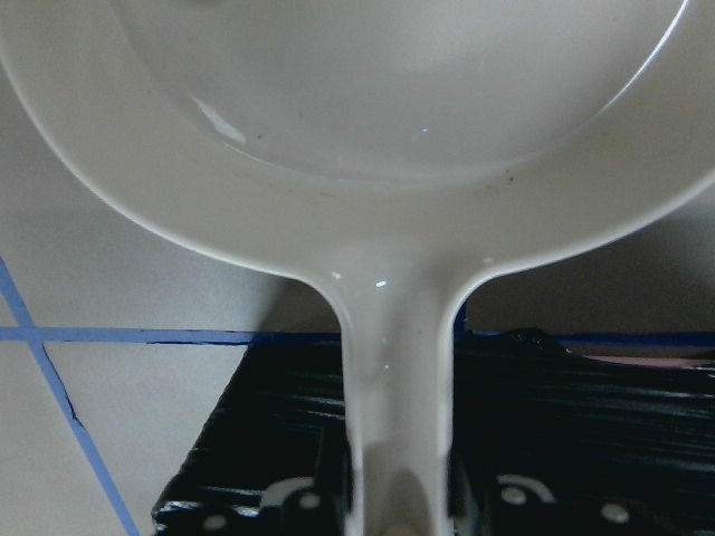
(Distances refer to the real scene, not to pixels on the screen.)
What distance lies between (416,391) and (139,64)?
143mm

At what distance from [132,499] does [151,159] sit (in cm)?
30.6

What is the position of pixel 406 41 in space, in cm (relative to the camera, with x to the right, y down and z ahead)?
(1.7, -8.0, 18.1)

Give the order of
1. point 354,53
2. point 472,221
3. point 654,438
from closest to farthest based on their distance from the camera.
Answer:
point 472,221, point 354,53, point 654,438

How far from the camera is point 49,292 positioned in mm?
275

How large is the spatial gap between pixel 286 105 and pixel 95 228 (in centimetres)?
12.4

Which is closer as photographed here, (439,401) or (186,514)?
(186,514)

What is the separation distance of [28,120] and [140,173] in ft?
0.362

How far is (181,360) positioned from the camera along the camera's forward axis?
293 millimetres

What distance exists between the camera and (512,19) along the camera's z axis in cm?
17.4

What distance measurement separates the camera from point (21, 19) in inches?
5.49

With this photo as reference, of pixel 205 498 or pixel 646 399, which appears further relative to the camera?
pixel 646 399

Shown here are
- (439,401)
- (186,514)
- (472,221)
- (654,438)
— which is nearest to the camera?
(186,514)

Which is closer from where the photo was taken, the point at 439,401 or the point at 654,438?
the point at 439,401

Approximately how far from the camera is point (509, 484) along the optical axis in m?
0.118

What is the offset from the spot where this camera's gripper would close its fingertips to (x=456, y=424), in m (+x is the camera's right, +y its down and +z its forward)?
(0.029, 0.008, 0.059)

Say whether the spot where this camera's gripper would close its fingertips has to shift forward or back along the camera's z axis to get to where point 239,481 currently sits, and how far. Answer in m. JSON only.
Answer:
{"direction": "forward", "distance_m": 0.039}

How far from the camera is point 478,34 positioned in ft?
0.583

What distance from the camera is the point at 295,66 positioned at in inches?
7.36

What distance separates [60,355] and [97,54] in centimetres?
20.1

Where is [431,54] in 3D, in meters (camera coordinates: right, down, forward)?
(0.026, -0.076, 0.183)

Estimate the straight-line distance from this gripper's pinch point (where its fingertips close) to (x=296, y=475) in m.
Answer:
0.058

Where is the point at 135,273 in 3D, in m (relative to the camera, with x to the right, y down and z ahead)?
(-0.113, 0.002, 0.263)

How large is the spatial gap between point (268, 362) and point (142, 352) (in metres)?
0.083

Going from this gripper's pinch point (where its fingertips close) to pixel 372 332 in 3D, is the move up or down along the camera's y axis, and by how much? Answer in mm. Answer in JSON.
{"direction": "up", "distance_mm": 40}

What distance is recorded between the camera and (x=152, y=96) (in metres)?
0.179

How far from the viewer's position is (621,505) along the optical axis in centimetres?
10.5
